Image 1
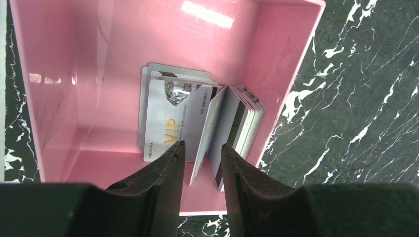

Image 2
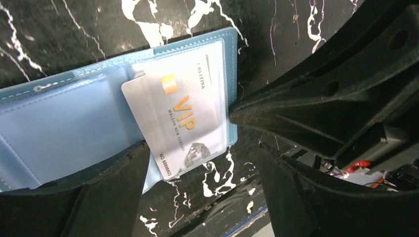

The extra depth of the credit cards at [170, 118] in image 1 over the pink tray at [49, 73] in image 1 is 7 cm.
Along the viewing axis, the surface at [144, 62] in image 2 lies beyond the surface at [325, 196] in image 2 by 6 cm.
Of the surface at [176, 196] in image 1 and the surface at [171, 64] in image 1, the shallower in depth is the surface at [176, 196] in image 1.
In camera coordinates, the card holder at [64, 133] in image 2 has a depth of 12 cm.
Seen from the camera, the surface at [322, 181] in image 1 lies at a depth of 31 cm.
